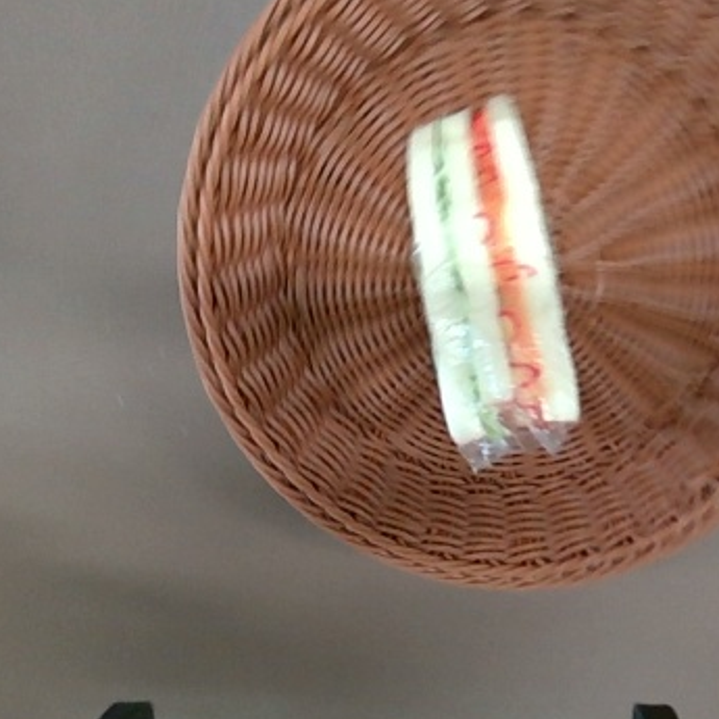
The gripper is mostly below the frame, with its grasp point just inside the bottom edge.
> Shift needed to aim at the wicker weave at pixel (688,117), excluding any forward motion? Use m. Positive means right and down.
(0.114, -0.168)
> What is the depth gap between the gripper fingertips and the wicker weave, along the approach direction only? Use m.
0.222
